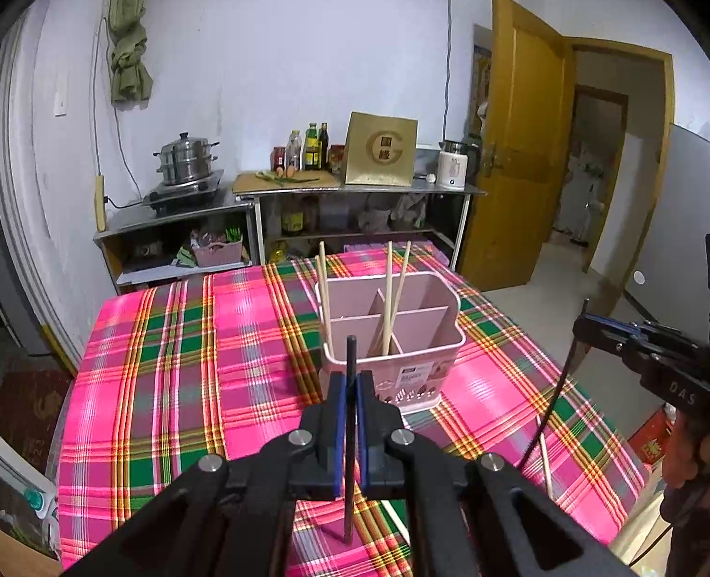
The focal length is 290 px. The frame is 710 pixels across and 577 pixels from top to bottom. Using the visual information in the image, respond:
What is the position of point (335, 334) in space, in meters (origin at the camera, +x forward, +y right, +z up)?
(0.294, -0.020, -0.046)

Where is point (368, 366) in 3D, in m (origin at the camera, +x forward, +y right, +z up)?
(0.265, 0.013, -0.073)

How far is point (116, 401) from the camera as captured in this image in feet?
0.936

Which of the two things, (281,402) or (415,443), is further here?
(281,402)

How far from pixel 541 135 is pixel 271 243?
1763mm

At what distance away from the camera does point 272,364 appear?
1.259 feet

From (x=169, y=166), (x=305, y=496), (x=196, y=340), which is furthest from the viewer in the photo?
(x=169, y=166)

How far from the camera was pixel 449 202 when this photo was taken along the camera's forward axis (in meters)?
1.604

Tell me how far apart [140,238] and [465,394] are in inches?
54.63

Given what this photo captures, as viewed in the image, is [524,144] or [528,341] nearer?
[528,341]

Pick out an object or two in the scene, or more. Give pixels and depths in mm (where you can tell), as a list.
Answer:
- gold box [381,150]: 1108 mm
- black chopstick [350,357]
- table [173,357]: 371 mm
- steamer pot [185,161]: 987 mm
- steel counter [385,189]: 1180 mm
- pink divided utensil holder [391,329]: 300 mm

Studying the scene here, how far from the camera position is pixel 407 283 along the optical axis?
342 millimetres

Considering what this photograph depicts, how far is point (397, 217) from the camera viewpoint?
1609mm

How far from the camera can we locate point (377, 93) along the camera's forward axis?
1348 millimetres

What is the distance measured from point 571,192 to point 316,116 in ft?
10.942

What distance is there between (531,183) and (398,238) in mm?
962

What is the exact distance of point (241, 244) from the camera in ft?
3.805

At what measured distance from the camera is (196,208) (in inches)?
39.04
